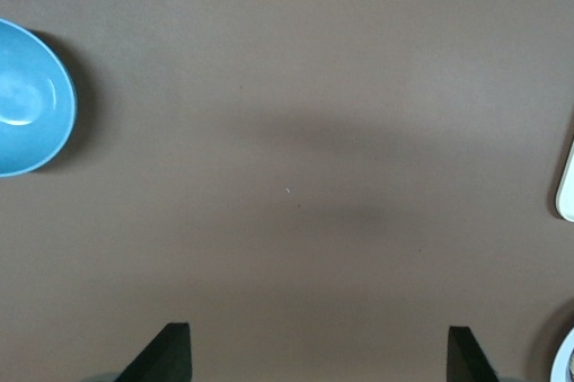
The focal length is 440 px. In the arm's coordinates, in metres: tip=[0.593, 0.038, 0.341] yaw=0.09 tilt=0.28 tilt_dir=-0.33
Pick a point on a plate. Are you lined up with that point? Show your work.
Plate: at (29, 96)
Going straight down, the gripper lands at: (259, 183)
Gap right in the picture ~ -0.206 m
Gap up in the picture ~ 0.101 m
Picture right, in the arm's axes = (cos(yaw), sin(yaw)) = (cos(0.09), sin(0.09)) = (0.996, 0.090)
Picture up, in the arm's axes = (-sin(yaw), cos(yaw)) = (-0.090, 0.996)
Move = gap right * picture right + gap up * picture up = -0.206 * (0.996, 0.090) + 0.101 * (-0.090, 0.996) = (-0.214, 0.082) m
Goal = tip + move = (0.593, 0.038) + (-0.214, 0.082) = (0.379, 0.120) m
Distance to move = sqrt((-0.214)**2 + 0.082**2) = 0.229 m
Lined up (within 0.02 m)? 0.229 >= 0.02, so no
